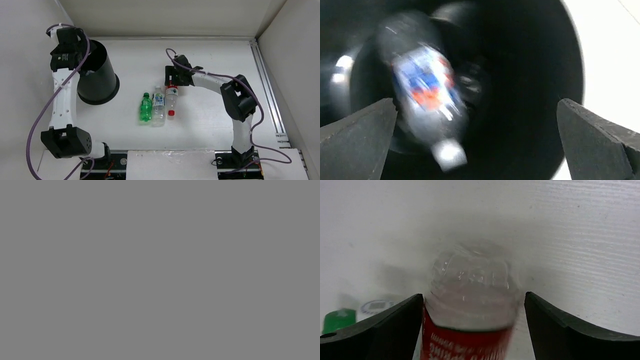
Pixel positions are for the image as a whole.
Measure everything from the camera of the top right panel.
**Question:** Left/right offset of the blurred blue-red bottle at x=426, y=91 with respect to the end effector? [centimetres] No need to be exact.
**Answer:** Around 6 cm to the left.

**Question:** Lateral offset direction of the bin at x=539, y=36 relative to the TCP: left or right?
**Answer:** I'm going with right.

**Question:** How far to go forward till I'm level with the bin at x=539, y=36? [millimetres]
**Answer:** 105 mm more.

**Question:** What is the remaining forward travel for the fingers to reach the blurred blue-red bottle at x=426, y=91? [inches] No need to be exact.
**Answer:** 3 in.

